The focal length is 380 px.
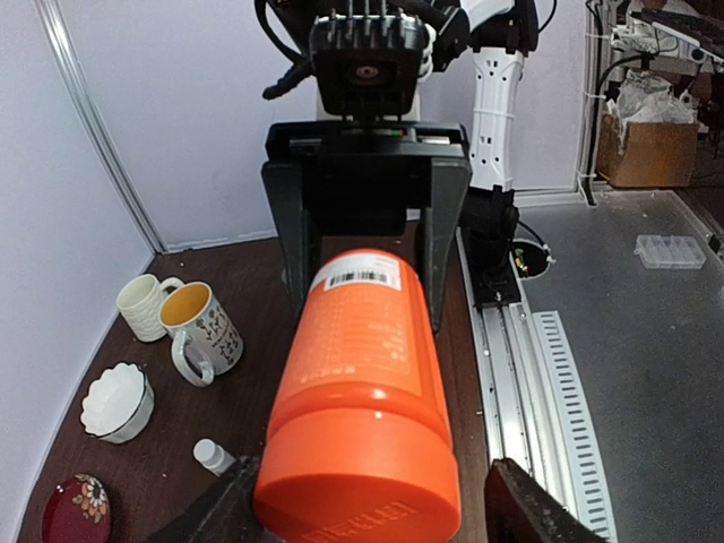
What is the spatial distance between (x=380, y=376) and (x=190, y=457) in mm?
471

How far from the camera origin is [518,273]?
577mm

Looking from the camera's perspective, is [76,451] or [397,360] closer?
[397,360]

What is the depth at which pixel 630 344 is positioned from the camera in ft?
1.43

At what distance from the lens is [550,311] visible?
508 millimetres

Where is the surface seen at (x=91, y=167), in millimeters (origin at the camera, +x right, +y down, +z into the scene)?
(-628, -256, 663)

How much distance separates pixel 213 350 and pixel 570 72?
0.76 m

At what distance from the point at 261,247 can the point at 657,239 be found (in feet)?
2.53

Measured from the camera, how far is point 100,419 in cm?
47.7

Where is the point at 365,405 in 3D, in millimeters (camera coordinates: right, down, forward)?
(-2, 28, 84)

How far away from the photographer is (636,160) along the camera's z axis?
0.64 metres

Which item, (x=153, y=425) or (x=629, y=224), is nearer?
(x=153, y=425)

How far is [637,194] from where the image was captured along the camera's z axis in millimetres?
679

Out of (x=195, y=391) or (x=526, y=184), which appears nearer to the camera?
(x=195, y=391)

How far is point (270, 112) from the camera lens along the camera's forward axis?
664 mm

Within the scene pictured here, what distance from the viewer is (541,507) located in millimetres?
66

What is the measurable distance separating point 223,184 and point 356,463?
81.6 centimetres
